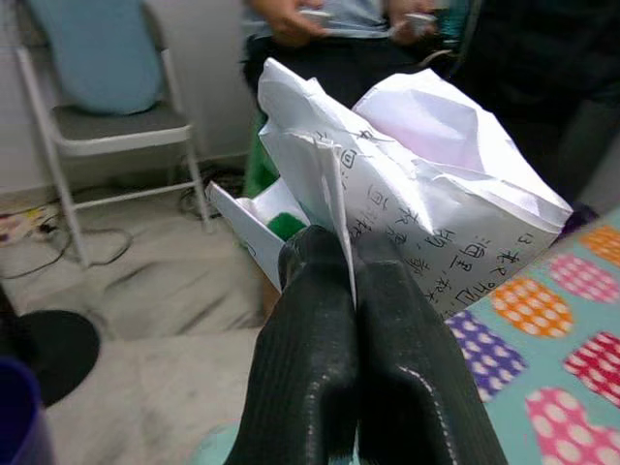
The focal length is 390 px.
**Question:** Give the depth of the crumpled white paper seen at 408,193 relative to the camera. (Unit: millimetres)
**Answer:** 89mm.

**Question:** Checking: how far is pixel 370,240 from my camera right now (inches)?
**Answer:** 3.4in.

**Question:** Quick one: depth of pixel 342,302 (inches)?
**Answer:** 2.5in.

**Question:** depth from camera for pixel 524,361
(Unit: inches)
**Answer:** 19.9in.

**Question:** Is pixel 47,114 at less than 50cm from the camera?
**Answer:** No.

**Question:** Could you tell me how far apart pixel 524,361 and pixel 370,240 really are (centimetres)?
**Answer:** 52.2cm.

